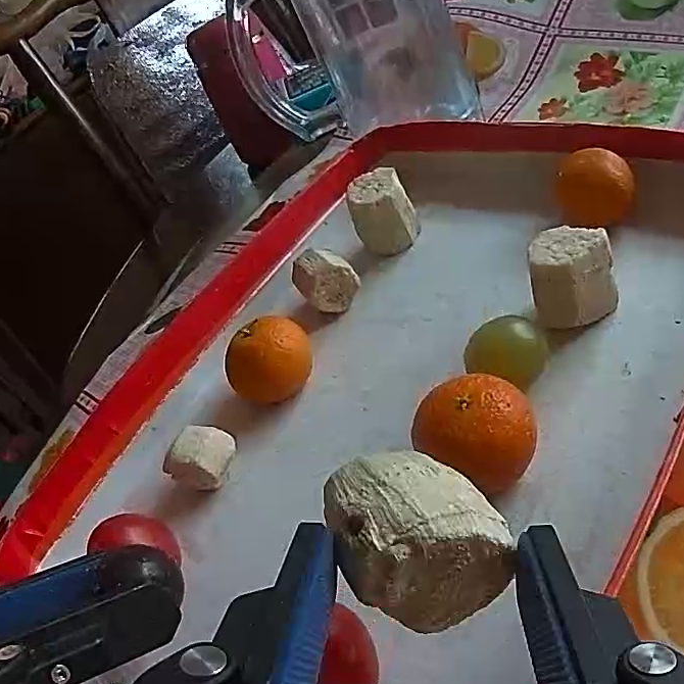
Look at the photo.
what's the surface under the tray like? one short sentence It's a table covered with a colorful patterned cloth with flowers and fruit on it.
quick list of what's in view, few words Oranges, pale cut chunks, green and red round items, clear jug, gripper
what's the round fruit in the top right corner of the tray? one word Orange
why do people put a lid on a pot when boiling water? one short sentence The lid traps heat so the water boils faster.
I'd like to know the width of the pale beige chunk at 419,540. [centimeters] Use a full sentence. The pale beige chunk at 419,540 is roughly 3.1 centimetres across.
